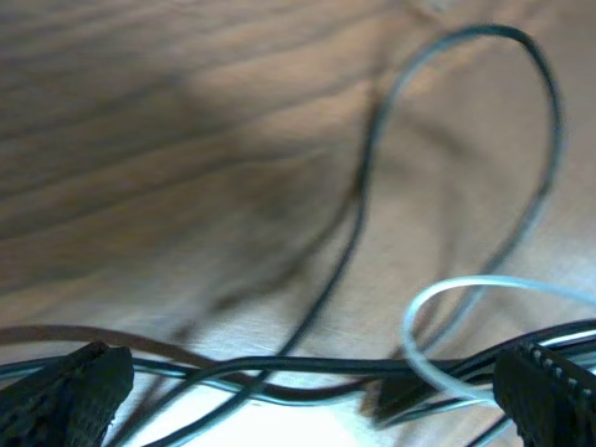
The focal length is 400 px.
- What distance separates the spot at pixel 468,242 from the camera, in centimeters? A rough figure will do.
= 21
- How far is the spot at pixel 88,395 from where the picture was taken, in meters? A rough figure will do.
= 0.08
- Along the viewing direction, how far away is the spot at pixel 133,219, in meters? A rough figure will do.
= 0.15
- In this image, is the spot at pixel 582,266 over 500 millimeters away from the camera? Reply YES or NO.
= NO
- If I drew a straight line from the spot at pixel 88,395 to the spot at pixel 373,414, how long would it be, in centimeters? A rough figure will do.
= 14
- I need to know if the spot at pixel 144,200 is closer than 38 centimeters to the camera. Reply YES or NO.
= YES
